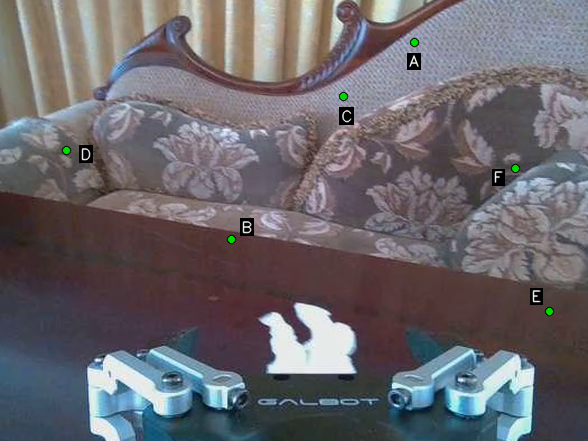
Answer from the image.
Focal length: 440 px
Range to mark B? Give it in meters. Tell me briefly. Close to 0.36m.
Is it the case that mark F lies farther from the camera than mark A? No
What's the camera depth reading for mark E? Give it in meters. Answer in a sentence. That's 0.30m.
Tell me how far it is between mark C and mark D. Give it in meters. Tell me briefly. roughly 0.87m
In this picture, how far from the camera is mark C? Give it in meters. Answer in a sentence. The depth is 1.42m.
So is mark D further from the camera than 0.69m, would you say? Yes
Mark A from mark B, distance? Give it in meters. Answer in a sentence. That's roughly 1.19m.
